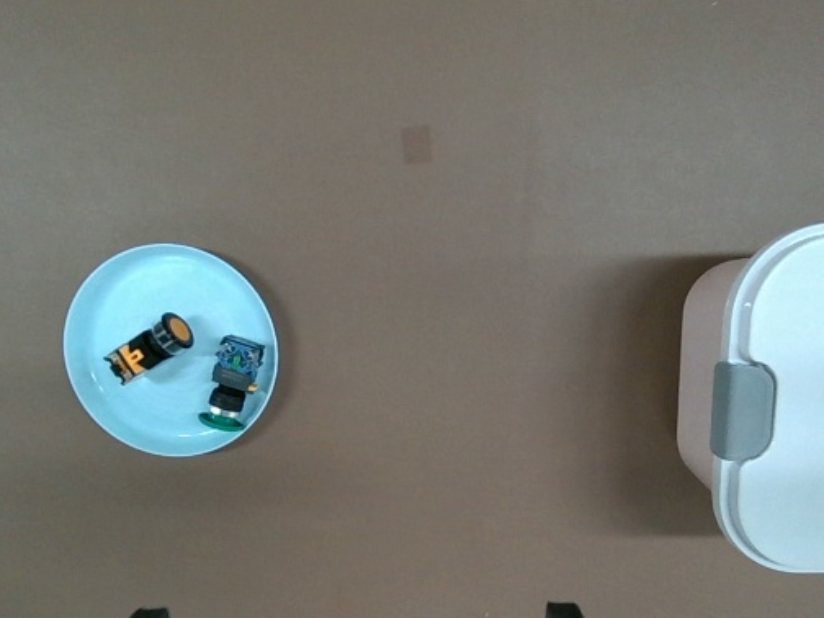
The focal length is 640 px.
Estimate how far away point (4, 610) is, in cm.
60.7
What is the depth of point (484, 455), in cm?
57.8
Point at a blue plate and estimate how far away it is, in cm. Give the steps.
Location: (144, 282)
Opposite edges: (64, 349), (277, 349)
Span in pixels = 277 - 64 = 213 px
Actual span ≈ 18.4 cm
Distance = focal length · actual span / span in pixels = 640 · 18.4 / 213 = 55.3 cm
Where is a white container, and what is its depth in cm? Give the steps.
Location: (798, 419)
Opposite edges: (798, 231), (798, 571)
Span in pixels = 571 - 231 = 340 px
Actual span ≈ 22.8 cm
Distance = focal length · actual span / span in pixels = 640 · 22.8 / 340 = 42.9 cm
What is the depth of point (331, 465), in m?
0.580
